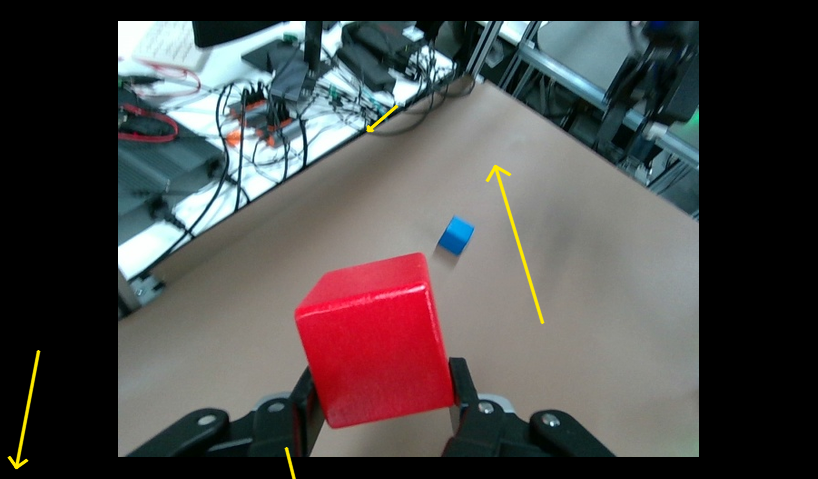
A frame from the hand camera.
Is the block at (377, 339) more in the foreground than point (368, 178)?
yes
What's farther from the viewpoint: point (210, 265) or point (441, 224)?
point (441, 224)
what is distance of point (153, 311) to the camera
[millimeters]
492 mm
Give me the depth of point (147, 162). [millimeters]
584 mm
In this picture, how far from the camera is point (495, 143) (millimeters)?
1052 mm
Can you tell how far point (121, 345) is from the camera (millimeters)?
456 mm
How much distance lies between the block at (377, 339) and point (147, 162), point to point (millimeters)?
654 mm
